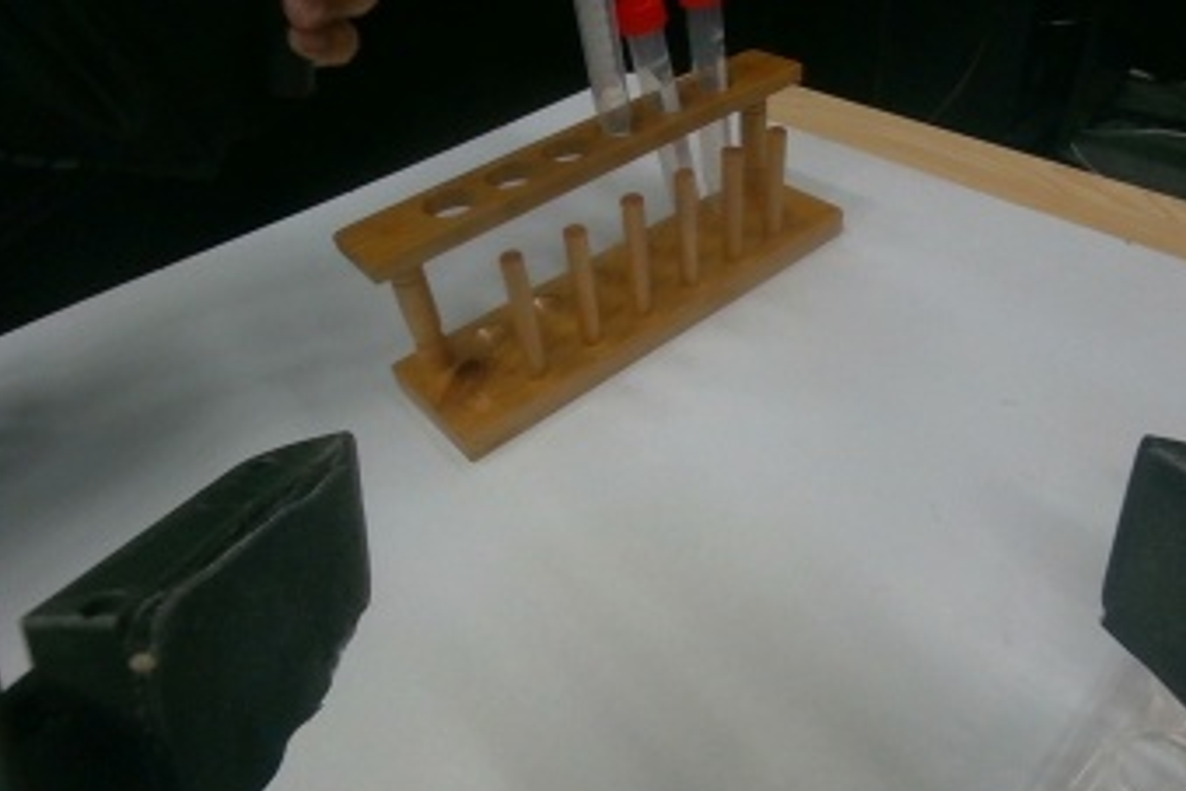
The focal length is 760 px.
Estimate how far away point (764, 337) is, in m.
0.361
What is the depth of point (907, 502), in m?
0.285
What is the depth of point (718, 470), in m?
0.305
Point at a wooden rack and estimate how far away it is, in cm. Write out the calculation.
Location: (491, 376)
Edges: (415, 339), (782, 175)
Apparent size = √((782 − 415)² + (339 − 175)²) = 402 px
Physical size ≈ 19.2 cm
Depth = focal length × physical size ÷ apparent size = 760 × 19.2 ÷ 402 = 36.3 cm
